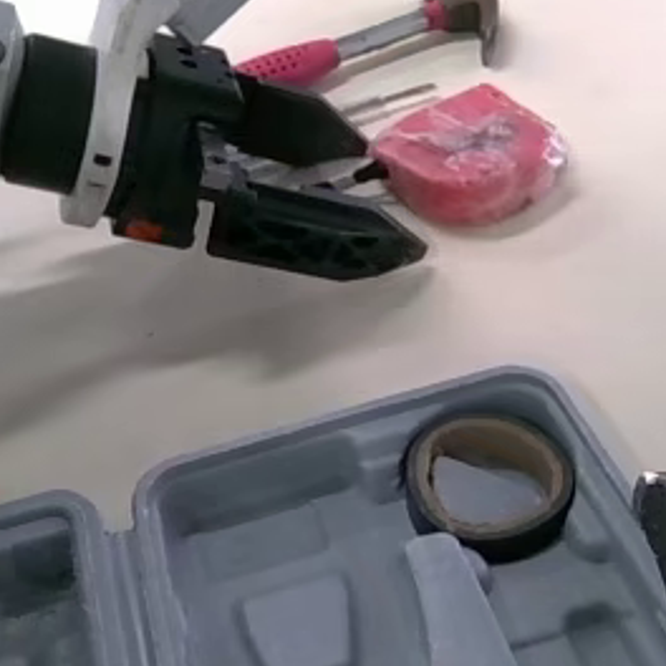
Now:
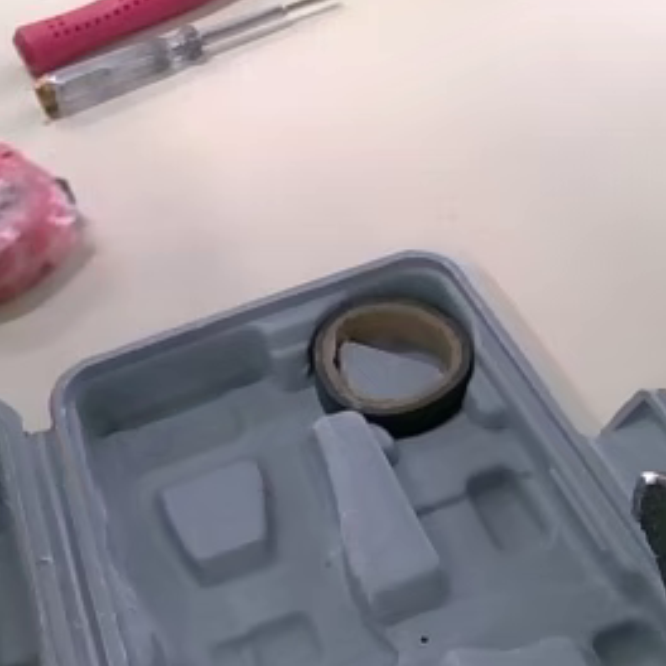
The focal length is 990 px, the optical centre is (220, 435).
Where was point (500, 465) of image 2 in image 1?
[601, 602]
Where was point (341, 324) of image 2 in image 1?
[436, 438]
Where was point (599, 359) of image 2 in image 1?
out of view
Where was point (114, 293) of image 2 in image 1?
[199, 385]
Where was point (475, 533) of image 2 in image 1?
out of view
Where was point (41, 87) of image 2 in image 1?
hidden
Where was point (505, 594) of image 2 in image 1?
out of view
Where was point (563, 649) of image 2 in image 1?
out of view
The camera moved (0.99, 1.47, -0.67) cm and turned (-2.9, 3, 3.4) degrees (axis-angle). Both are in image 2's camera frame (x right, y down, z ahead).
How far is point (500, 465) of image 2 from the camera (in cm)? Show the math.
Match in image 1: (601, 602)
Lens distortion: small
With the camera's turn undone = (601, 602) rotated by (2.9, -3, -3.4) degrees = (548, 528)
Disparity in y = 528 - 465 = 63 px
Pixels from centre = 528 - 435 = 93 px
Depth = (focal length × move down - pixels from centre × move ahead) / disparity = (990 × 1.47 - 93 × (-0.67)) / 63 = (1455.3 - (-62.31)) / 63 = 1517.61 / 63 = 24.1 cm
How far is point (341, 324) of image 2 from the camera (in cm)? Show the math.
Match in image 1: (436, 438)
Lens distortion: small
With the camera's turn undone = (436, 438) rotated by (2.9, -3, -3.4) degrees = (381, 377)
Disparity in y = 377 - 324 = 53 px
Pixels from centre = 377 - 435 = -58 px
Depth = (focal length × move down - pixels from centre × move ahead) / disparity = (990 × 1.47 - (-58) × (-0.67)) / 53 = (1455.3 - 38.86) / 53 = 1416.44 / 53 = 26.7 cm
